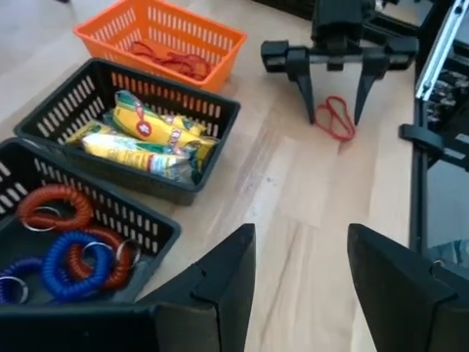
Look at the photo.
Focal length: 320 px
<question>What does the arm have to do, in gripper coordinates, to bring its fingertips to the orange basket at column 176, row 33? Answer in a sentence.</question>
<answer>The hand-frame displacement from the fingertips to the orange basket at column 176, row 33 is 13.2 cm left, 9.3 cm up and 34.2 cm forward.</answer>
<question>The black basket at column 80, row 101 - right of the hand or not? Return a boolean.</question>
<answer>false</answer>
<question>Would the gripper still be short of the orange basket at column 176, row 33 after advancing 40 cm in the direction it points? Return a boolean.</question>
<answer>false</answer>
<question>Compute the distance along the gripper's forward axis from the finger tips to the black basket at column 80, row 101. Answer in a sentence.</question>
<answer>For the fingertips to be even with the black basket at column 80, row 101, the arm must advance 20.9 cm.</answer>
